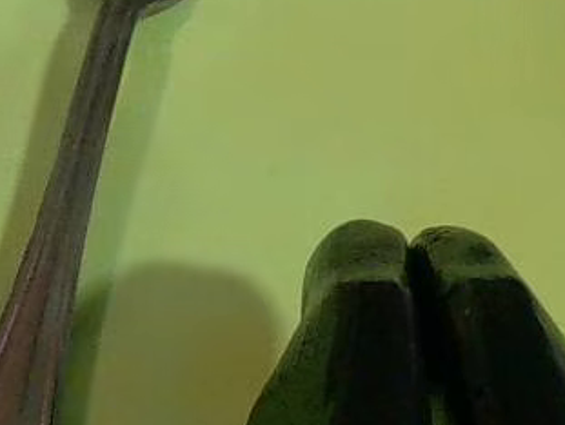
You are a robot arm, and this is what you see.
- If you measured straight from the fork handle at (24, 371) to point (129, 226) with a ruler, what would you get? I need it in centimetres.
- 2.8 centimetres
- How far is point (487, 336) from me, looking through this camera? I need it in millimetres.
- 70 millimetres
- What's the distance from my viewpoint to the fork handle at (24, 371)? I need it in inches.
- 4.3 inches
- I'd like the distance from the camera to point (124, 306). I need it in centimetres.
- 11.7 centimetres
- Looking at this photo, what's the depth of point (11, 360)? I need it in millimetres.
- 109 millimetres
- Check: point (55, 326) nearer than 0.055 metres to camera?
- no
